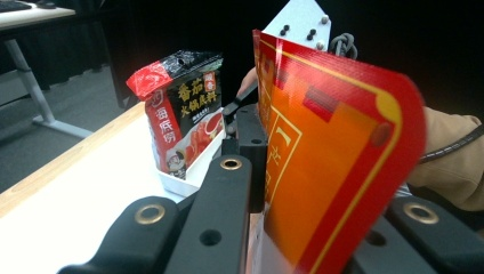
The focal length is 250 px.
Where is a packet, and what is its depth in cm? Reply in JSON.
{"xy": [175, 83], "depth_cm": 34.3}
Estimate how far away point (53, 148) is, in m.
1.520
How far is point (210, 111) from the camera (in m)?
0.424
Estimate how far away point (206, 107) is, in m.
0.413
